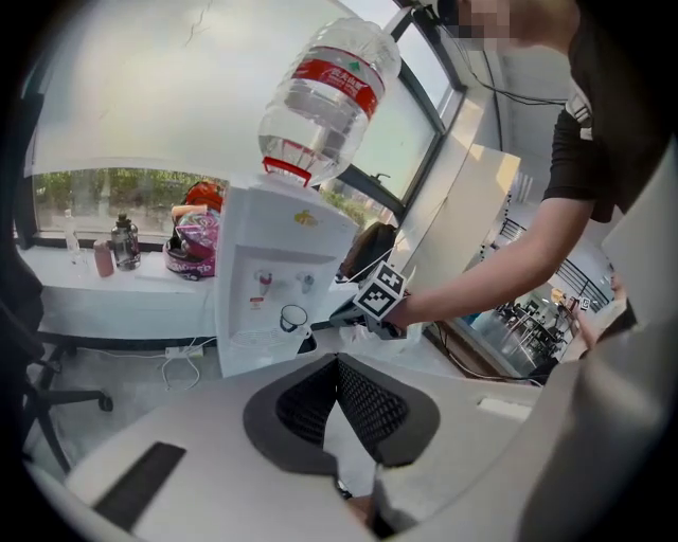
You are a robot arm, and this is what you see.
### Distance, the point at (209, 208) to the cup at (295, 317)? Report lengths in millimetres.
about 556 millimetres

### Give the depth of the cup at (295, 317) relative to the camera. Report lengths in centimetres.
about 49 centimetres

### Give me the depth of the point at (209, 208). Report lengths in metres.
about 0.52 metres

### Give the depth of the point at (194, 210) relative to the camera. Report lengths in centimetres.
about 48 centimetres

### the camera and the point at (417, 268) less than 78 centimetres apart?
no

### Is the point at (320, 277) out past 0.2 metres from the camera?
yes

